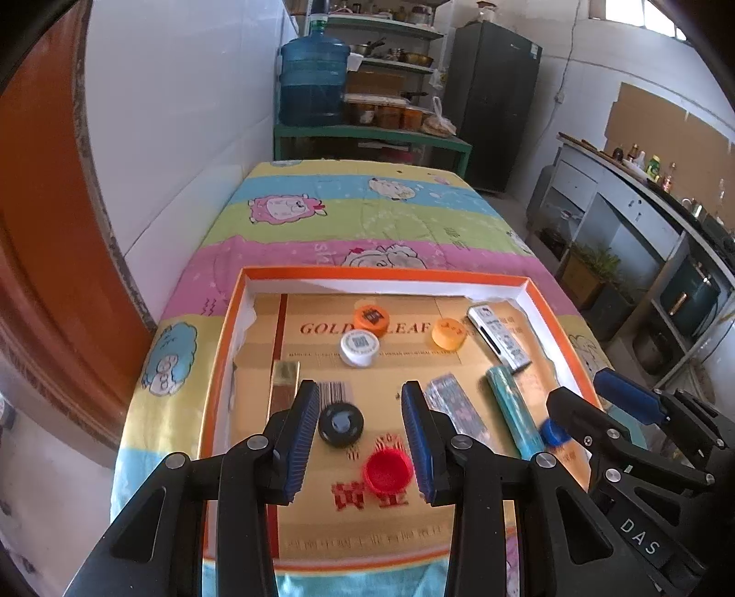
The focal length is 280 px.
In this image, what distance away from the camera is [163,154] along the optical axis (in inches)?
8.05

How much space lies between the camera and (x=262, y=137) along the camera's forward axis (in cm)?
69.8

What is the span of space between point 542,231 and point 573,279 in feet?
1.362

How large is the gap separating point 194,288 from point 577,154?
1641mm

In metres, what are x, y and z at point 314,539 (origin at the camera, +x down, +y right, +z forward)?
(0.134, -0.029, 0.128)

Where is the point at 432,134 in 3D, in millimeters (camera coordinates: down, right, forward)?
(-766, 293, 1000)

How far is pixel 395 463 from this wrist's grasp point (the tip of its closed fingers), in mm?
70

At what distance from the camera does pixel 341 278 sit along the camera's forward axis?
10.15 inches

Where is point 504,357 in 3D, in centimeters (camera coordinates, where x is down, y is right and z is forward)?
(3.7, 12.5, 22.7)

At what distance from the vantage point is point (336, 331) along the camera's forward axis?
24.0cm

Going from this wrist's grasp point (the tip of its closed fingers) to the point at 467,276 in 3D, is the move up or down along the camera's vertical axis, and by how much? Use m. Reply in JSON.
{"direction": "up", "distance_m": 0.073}

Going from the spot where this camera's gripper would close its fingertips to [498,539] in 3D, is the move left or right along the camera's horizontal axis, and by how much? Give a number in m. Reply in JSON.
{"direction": "right", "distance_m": 0.029}

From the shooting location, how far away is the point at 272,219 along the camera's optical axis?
0.370 metres

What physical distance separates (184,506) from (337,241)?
32.4 centimetres

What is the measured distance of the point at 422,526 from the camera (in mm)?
139

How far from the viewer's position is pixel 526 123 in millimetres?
1706

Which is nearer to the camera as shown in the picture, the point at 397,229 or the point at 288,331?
the point at 288,331

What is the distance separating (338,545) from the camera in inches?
5.01

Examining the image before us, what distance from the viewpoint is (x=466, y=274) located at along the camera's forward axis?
270 millimetres

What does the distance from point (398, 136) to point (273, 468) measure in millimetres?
1182

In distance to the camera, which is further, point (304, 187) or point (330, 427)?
point (304, 187)

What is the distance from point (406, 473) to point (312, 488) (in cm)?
6.0

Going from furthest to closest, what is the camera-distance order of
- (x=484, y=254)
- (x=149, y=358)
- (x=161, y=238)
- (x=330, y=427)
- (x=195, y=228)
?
(x=484, y=254), (x=195, y=228), (x=161, y=238), (x=149, y=358), (x=330, y=427)

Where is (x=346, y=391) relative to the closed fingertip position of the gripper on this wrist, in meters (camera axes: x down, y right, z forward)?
(0.020, -0.011, 0.068)

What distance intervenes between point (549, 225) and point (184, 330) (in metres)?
1.777

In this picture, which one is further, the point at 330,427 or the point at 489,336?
the point at 489,336

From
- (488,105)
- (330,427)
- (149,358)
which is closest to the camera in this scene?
(330,427)
